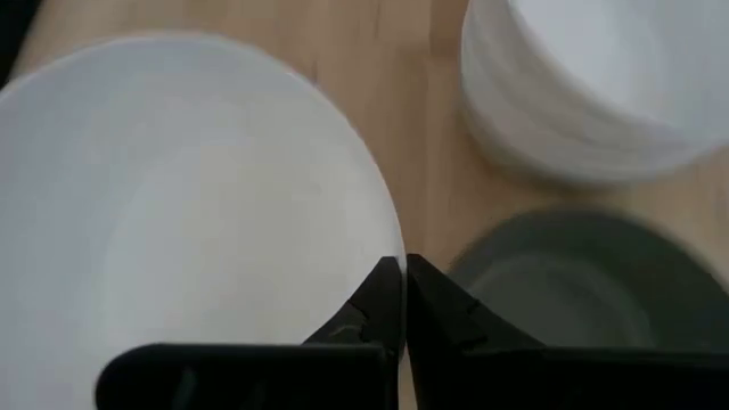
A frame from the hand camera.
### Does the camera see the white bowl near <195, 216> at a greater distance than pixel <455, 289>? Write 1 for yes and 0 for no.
1

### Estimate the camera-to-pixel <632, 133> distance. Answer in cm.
16.0 cm

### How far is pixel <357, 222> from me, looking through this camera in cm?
13.4 cm

